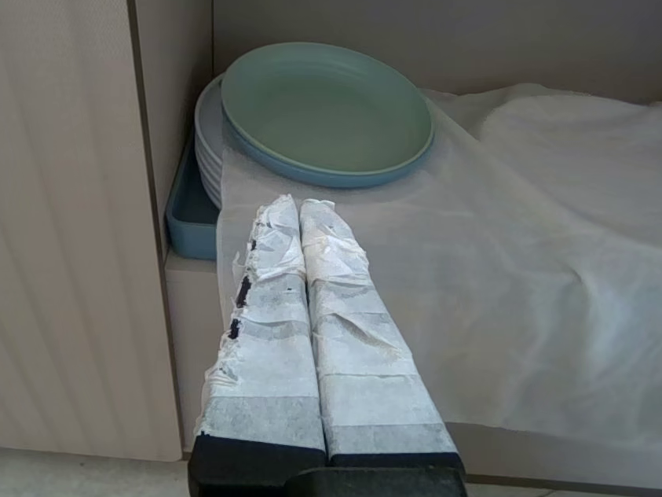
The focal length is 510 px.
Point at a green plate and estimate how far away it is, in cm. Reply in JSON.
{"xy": [325, 107], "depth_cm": 47.9}
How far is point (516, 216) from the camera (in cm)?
39.4
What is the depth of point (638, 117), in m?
0.507
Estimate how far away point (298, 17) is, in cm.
60.7
